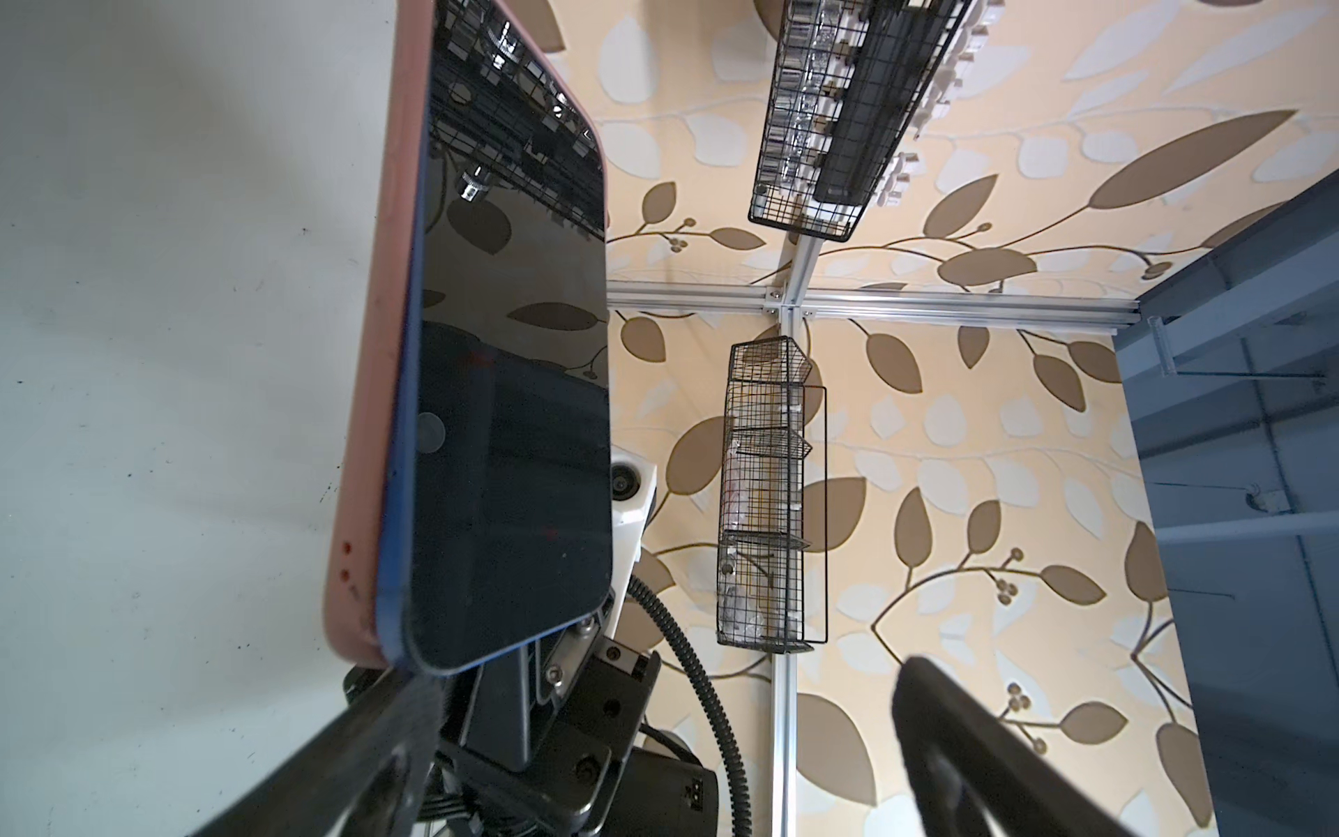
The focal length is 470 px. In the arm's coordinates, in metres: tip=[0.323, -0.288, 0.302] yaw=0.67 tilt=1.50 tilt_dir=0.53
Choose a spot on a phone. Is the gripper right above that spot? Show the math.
Phone: at (471, 562)
Going straight down, the gripper lands at: (491, 676)
Error right in the picture ~ 0.011 m (measured in the arm's xy plane; from this camera angle, the point appears left of the landing spot)
Error up in the picture ~ 0.020 m
Picture right, in the arm's axes = (cos(yaw), sin(yaw)) = (cos(0.67), sin(0.67)) = (0.784, 0.621)
Picture up, in the arm's axes = (-sin(yaw), cos(yaw)) = (-0.621, 0.784)
Move = error right * picture right + error up * picture up = 0.011 * (0.784, 0.621) + 0.020 * (-0.621, 0.784) = (-0.004, 0.023) m
Target = tip + move = (0.323, -0.288) + (-0.004, 0.023) = (0.319, -0.265) m
Distance to move = sqrt((-0.004)**2 + 0.023**2) = 0.023 m
Lined up (within 0.02 m)? 0.023 >= 0.02, so no
